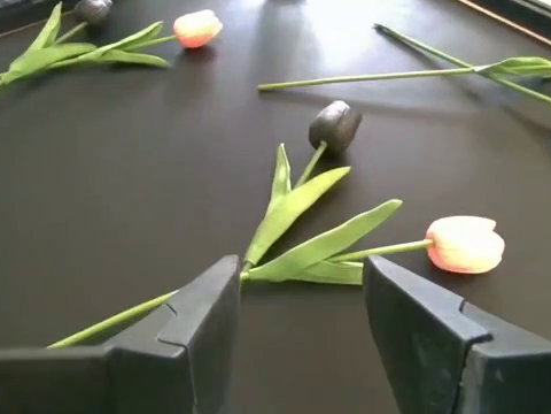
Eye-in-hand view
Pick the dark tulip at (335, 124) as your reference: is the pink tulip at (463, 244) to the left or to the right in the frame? right
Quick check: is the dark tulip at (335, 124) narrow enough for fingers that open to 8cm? yes
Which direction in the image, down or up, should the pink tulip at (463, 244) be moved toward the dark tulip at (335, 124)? up
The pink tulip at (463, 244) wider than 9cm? no
